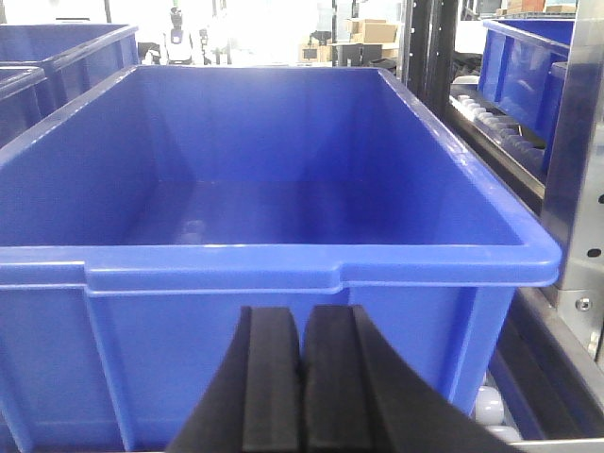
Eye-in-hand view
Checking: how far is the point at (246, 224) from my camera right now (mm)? Roughly 588 millimeters
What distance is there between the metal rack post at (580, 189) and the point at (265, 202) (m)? Roughly 0.377 meters
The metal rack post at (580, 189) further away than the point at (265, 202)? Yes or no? No
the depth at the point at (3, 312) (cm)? Roughly 24.7 centimeters
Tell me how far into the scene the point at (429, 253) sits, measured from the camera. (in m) Roughly 0.240 meters
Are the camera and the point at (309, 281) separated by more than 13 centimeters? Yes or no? Yes
